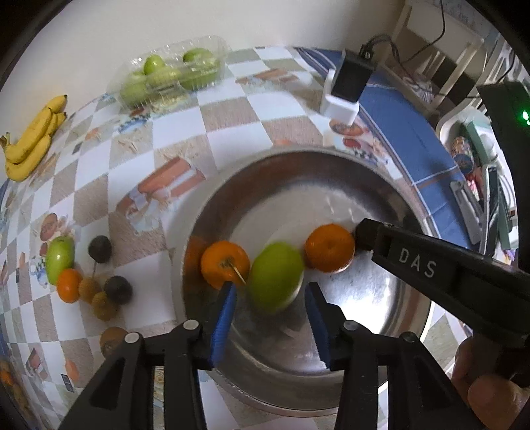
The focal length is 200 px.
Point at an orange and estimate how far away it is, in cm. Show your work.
Pixel: (330, 247)
Endpoints: (308, 237), (351, 258)
Size in the image = √((351 − 308)² + (258 − 237)²) = 48 px
Actual size ≈ 3.8 cm
Distance = focal length × actual size / size in the image = 200 × 3.8 / 48 = 15.8 cm
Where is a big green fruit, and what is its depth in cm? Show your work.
Pixel: (277, 271)
Endpoints: (250, 271), (301, 283)
Size in the image = √((301 − 250)² + (283 − 271)²) = 52 px
Actual size ≈ 3.9 cm
Distance = focal length × actual size / size in the image = 200 × 3.9 / 52 = 15.0 cm
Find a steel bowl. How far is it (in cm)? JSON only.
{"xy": [278, 194], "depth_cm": 18.9}
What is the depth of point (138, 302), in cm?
15.1
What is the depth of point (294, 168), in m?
0.182
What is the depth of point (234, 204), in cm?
17.1
